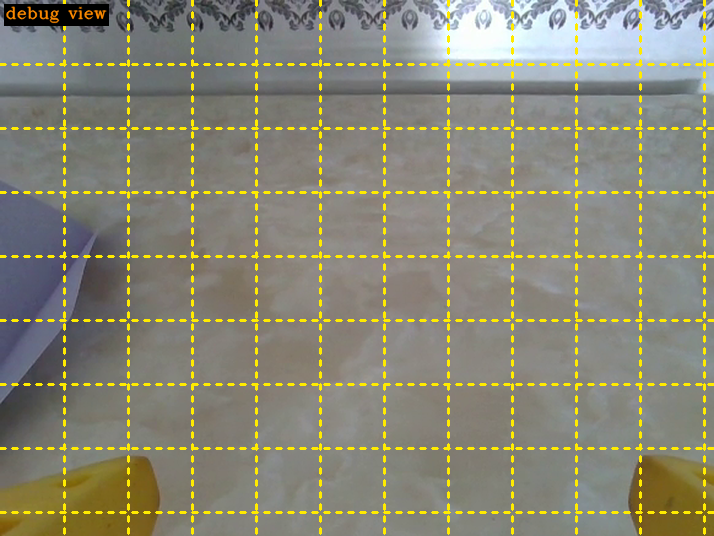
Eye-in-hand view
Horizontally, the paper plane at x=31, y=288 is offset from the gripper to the left.
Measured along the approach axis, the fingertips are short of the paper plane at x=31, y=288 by fourteen centimetres.
